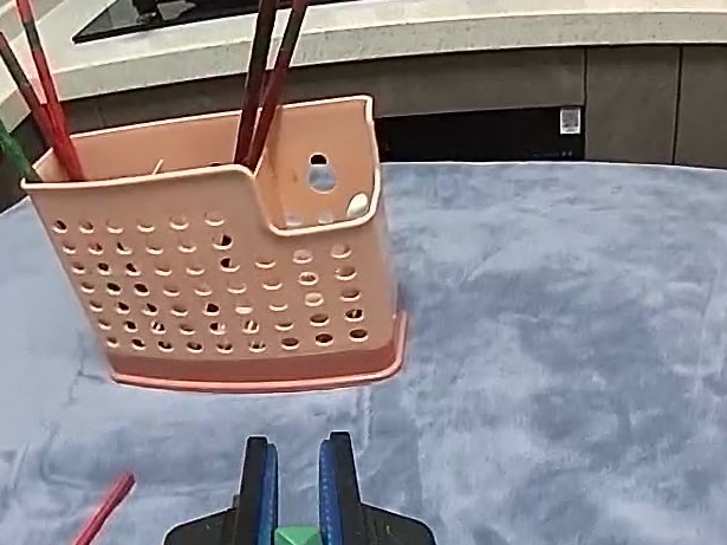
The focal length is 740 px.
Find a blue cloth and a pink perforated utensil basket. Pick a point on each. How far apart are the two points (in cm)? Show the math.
Blue cloth: at (641, 422), depth ≈ 33.3 cm
Pink perforated utensil basket: at (214, 278), depth ≈ 37.7 cm
Gap across the image ≈ 22.5 cm
Depth gap = 37.7 - 33.3 = 4.4 cm
Distance = sqrt(gap across the image^2 + depth gap^2) = sqrt(22.5^2 + 4.4^2) = 22.9 cm
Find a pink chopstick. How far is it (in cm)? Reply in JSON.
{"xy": [122, 486], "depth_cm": 37.5}
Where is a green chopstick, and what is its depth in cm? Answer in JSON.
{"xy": [4, 134], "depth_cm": 36.2}
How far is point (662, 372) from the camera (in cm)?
35.4
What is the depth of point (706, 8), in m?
0.70
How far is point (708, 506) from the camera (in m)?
0.28
